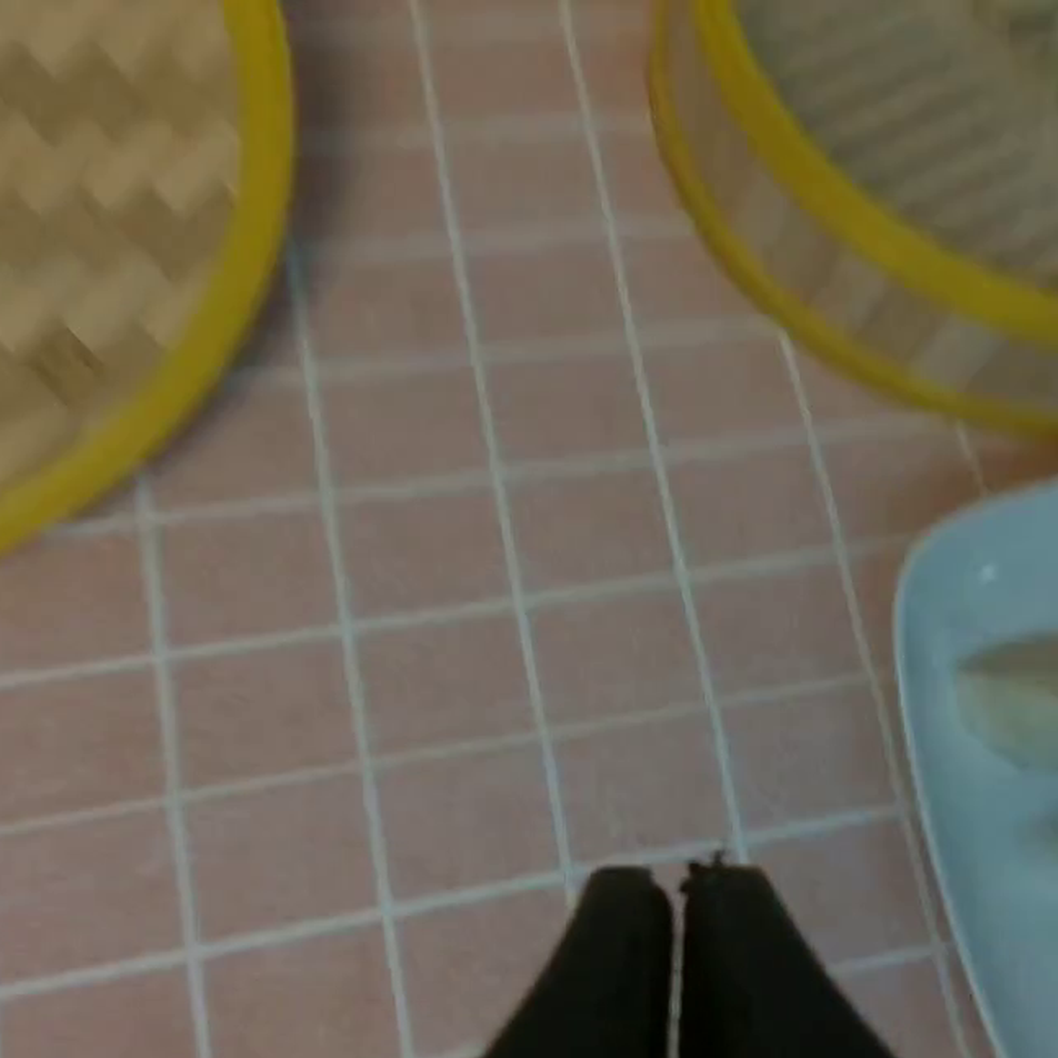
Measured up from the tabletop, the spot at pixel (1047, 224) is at 0.027 metres.
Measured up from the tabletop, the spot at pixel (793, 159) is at 0.063 metres.
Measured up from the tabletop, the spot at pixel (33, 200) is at 0.020 metres.
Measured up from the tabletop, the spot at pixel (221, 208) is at 0.031 metres.
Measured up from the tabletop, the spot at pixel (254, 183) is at 0.036 metres.
